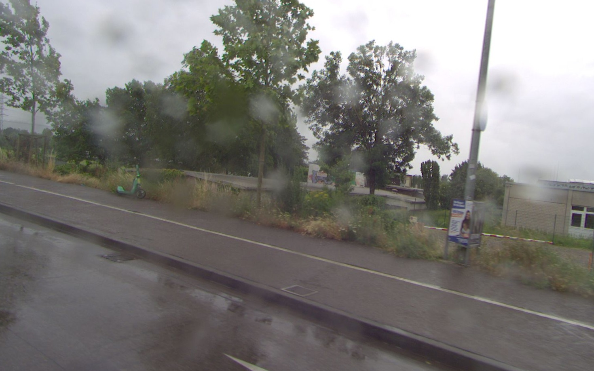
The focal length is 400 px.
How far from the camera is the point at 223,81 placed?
11.2 meters

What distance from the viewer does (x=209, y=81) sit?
10.8 metres

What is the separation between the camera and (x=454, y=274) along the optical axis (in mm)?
6950

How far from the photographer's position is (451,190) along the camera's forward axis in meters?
55.0

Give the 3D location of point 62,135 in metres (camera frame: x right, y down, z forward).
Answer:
(-32.41, -6.72, 57.75)

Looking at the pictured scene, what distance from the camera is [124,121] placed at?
171ft

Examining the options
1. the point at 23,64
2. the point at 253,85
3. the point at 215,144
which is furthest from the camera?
the point at 215,144

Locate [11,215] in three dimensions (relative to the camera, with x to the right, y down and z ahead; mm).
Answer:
(-6002, 612, 8833)

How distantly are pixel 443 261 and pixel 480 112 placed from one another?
2880 mm

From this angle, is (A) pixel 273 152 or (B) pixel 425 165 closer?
(B) pixel 425 165

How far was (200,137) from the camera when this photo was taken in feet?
159

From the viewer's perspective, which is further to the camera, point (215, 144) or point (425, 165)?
point (215, 144)

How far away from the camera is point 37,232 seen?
7.47 m

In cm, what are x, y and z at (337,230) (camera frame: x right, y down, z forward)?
(96, 103, 934)

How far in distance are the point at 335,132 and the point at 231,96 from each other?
26.3 meters

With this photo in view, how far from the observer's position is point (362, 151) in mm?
35506

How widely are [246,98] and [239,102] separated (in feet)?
2.23

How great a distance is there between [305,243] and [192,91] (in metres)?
5.98

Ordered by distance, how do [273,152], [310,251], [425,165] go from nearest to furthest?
[310,251]
[425,165]
[273,152]

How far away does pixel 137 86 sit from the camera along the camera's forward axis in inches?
2203

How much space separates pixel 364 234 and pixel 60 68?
16.3 meters

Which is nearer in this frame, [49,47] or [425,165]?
[49,47]

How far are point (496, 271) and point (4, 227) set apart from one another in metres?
8.96
